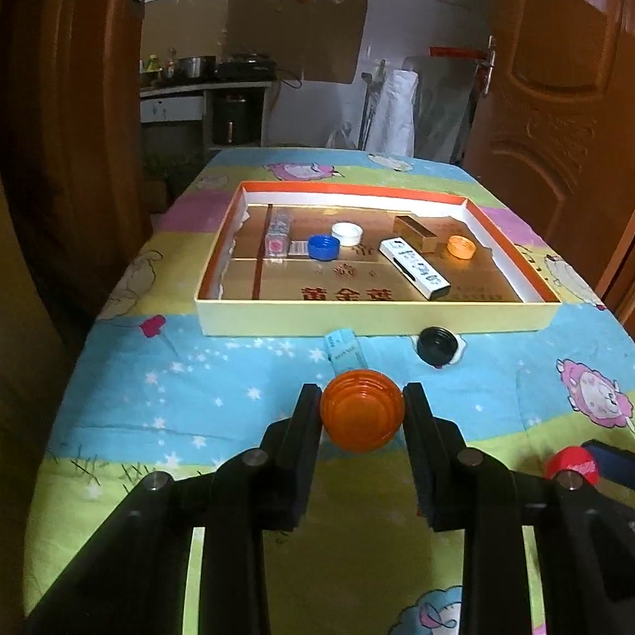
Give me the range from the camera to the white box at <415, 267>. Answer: 11.8 inches
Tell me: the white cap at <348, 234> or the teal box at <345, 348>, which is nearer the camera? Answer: the teal box
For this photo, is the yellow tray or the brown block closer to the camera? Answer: the yellow tray
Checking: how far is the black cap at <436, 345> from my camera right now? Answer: 9.2 inches
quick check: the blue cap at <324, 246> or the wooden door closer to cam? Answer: the blue cap
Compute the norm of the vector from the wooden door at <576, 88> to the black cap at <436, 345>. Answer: 31.9 inches
